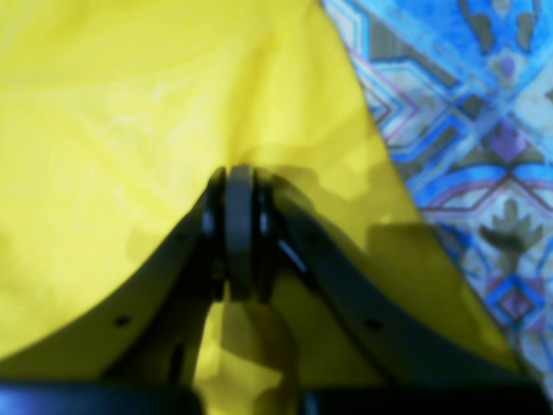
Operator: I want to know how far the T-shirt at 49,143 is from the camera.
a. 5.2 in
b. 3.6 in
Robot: a
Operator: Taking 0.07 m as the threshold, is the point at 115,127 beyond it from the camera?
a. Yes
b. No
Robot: a
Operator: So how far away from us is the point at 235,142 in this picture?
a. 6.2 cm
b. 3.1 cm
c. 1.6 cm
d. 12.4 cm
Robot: d
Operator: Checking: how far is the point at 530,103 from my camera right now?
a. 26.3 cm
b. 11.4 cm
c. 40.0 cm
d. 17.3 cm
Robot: b
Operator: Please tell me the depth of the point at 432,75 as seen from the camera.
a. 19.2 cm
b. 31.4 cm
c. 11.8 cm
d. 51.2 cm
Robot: c
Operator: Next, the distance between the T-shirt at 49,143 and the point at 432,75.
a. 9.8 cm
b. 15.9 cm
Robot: b
